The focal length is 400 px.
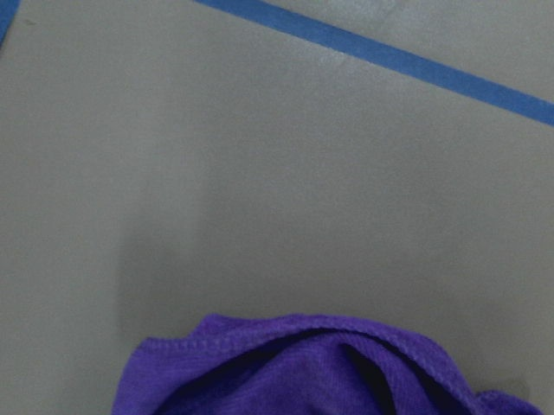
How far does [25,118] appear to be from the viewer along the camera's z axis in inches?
6.88

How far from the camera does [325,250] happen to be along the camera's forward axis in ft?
0.589

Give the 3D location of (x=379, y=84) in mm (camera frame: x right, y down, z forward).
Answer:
(46, -55, 181)

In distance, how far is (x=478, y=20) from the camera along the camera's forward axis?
0.602 feet

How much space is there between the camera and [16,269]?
0.571 feet

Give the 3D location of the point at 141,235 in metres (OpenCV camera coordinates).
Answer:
(-0.060, 0.013, 0.176)

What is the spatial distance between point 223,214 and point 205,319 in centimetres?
4.6

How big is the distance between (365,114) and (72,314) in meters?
0.157

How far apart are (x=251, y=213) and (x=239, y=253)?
0.062ft

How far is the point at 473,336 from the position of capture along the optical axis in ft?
0.597

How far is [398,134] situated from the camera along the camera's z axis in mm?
181

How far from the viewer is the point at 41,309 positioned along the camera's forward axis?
0.572 ft

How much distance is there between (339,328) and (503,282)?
9.1 centimetres

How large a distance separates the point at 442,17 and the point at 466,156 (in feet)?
0.211

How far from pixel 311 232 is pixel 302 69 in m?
0.073

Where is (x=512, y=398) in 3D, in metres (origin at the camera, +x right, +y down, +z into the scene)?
(0.103, 0.084, 0.175)

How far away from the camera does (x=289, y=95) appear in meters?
0.180

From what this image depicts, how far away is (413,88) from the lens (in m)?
0.182
